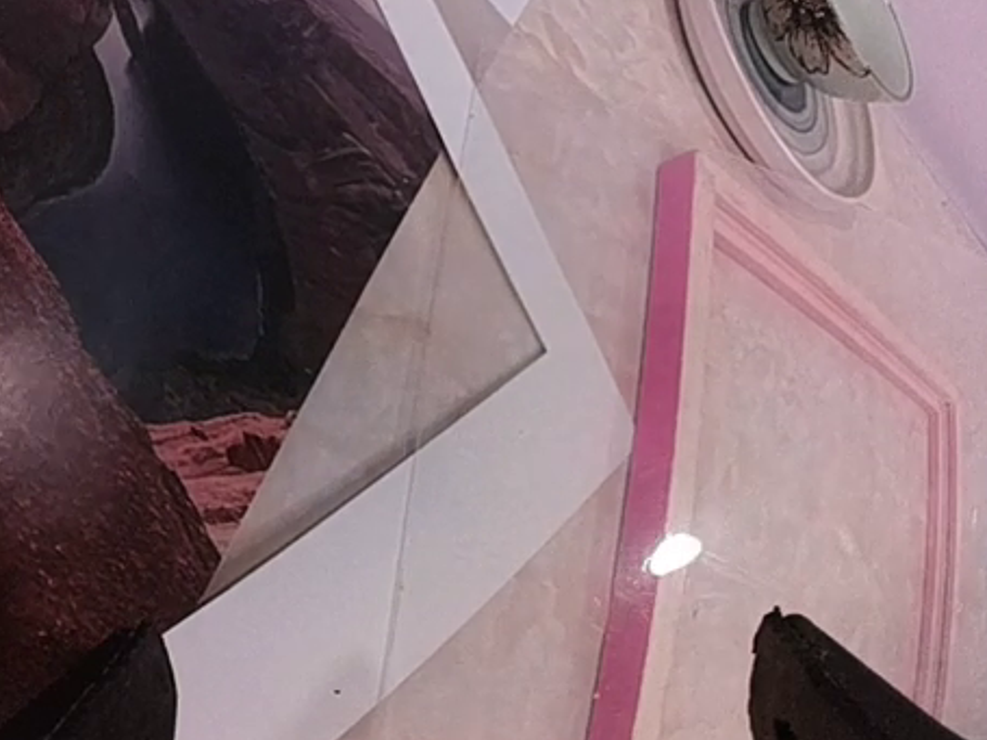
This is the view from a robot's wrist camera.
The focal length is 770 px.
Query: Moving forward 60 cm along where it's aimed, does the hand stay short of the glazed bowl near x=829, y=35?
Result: No
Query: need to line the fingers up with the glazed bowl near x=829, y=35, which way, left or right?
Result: Right, no doubt.
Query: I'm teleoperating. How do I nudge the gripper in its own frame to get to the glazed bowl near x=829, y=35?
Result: Shift 18.6 cm right, 5.5 cm up and 28.8 cm forward.
